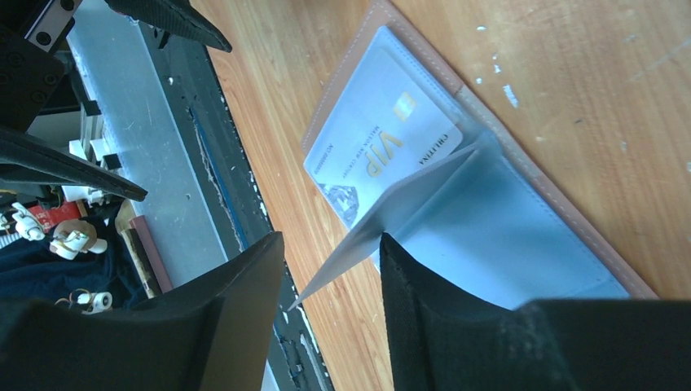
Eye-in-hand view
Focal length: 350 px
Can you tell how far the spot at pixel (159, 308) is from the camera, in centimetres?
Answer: 6.9 cm
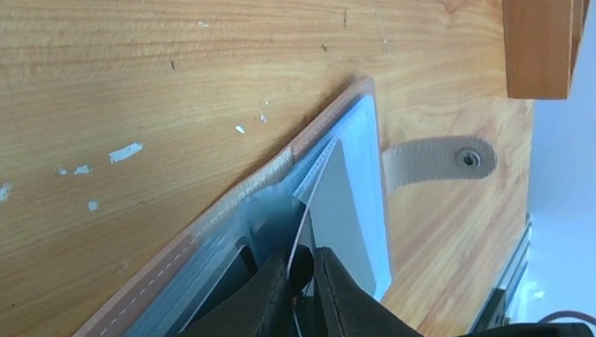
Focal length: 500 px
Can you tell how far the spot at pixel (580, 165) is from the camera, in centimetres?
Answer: 63.1 cm
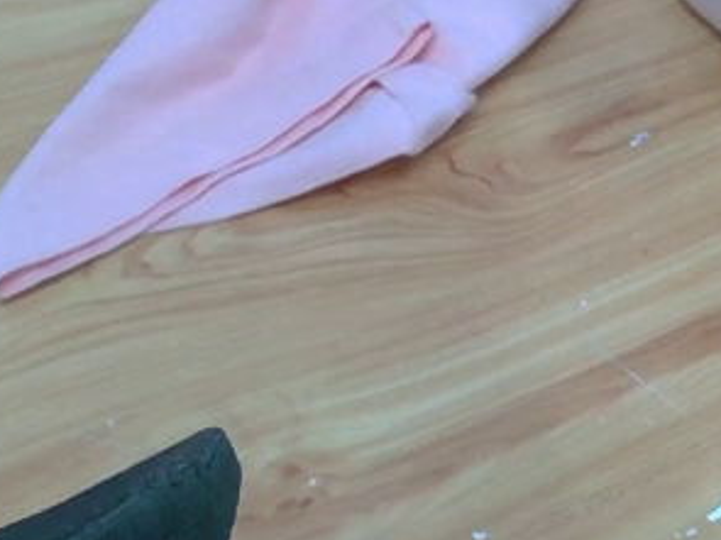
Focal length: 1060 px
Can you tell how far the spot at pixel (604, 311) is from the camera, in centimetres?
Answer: 33.9 cm
